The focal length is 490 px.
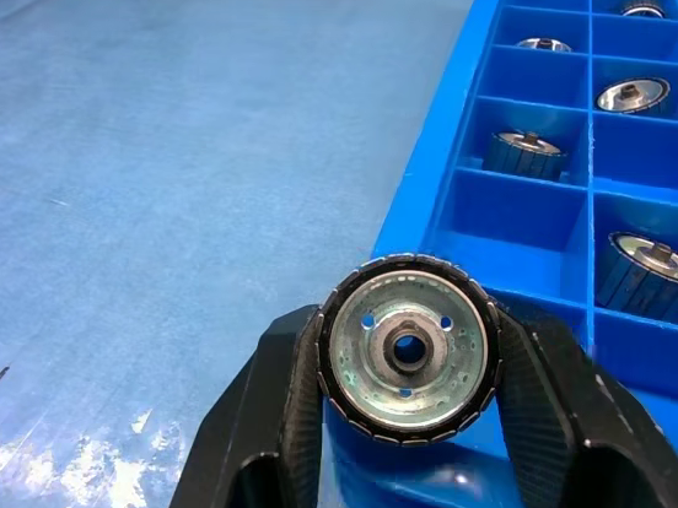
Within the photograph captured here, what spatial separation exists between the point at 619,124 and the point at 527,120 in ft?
0.128

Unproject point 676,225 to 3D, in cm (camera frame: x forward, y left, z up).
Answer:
(16.9, -12.3, 1.0)

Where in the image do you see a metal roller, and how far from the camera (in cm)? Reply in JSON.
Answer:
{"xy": [409, 346], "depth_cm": 9.1}

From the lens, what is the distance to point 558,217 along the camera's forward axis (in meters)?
0.185

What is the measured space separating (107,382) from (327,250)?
0.100 metres

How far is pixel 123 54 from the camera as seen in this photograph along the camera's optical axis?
0.355m

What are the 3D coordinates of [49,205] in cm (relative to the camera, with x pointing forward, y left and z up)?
(24.0, 14.1, 2.4)

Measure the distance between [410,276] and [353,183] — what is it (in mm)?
162

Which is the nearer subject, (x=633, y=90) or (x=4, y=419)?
(x=4, y=419)

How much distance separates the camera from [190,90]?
315mm

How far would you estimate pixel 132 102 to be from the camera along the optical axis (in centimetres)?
30.7

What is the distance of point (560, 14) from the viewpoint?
25.4cm

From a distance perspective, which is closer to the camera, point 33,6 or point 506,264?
point 506,264

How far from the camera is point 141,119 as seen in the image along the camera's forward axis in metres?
0.294

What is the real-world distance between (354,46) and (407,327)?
0.316m

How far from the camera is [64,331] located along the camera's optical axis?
189 mm

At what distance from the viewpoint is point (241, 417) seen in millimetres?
67

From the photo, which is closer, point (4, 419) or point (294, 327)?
point (294, 327)
